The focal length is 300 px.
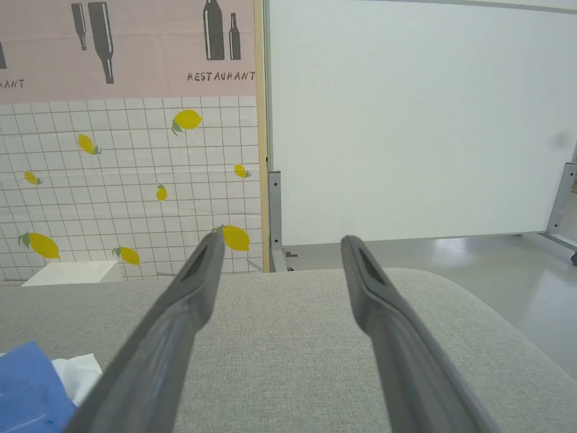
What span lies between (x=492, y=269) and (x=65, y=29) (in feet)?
4.832

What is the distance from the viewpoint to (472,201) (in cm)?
114.9

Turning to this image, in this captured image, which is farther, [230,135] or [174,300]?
[230,135]

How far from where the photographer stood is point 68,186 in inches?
31.32

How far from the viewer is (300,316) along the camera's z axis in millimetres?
338

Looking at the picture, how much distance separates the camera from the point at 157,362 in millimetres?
61

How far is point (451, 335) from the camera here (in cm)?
32.6

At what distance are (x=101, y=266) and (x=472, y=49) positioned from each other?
52.83 inches

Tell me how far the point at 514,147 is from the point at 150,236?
1287mm

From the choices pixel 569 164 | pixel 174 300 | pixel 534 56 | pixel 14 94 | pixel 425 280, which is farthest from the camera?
pixel 569 164

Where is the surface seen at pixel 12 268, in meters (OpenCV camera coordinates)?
(-0.863, 0.164, 0.864)

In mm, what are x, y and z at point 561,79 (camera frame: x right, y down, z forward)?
(937, -472, 1026)

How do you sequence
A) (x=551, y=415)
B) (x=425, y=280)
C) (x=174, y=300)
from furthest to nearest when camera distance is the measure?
(x=425, y=280), (x=551, y=415), (x=174, y=300)

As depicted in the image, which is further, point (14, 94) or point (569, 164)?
point (569, 164)

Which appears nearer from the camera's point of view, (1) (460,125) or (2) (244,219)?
(2) (244,219)

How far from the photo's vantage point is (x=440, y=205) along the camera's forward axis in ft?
3.746

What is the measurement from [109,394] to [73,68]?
2.994 feet

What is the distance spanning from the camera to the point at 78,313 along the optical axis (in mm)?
331

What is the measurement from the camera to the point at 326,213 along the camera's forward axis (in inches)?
43.36

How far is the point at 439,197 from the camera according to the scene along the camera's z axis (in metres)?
1.129

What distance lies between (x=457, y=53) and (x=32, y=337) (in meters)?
1.237

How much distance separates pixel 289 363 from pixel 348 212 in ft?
2.888

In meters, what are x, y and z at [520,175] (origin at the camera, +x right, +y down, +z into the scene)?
(0.865, -0.152, 1.135)
